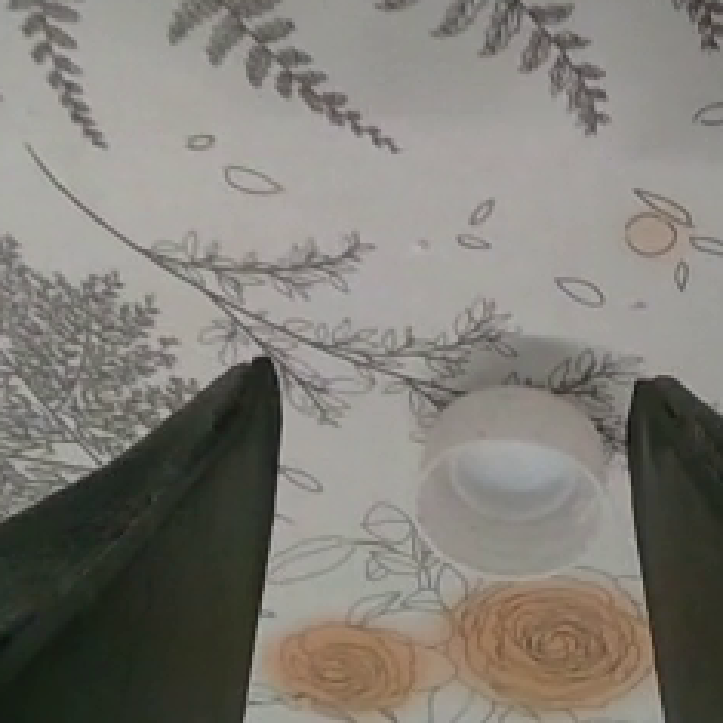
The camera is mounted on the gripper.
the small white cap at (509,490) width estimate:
29 millimetres
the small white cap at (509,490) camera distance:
194 millimetres
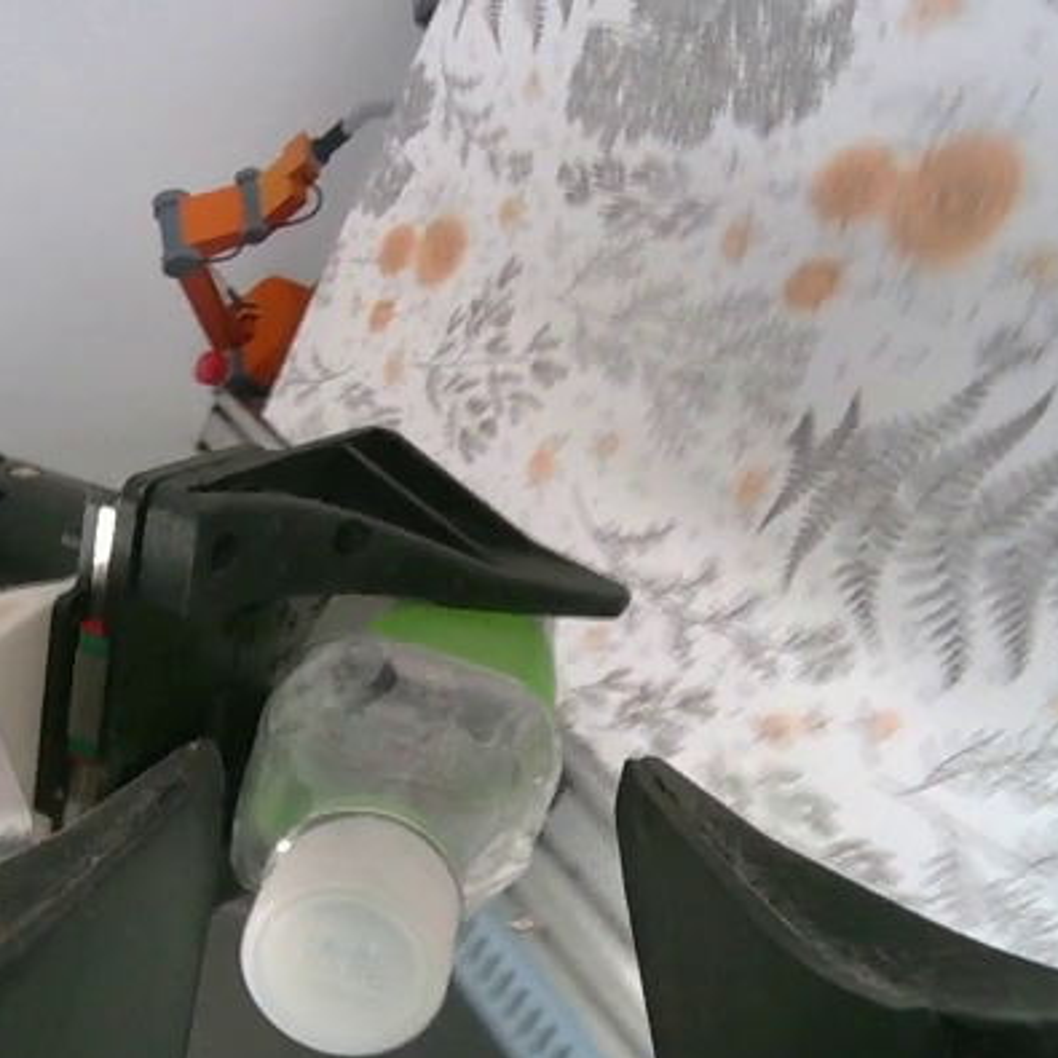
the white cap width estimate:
27 millimetres
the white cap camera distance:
136 millimetres
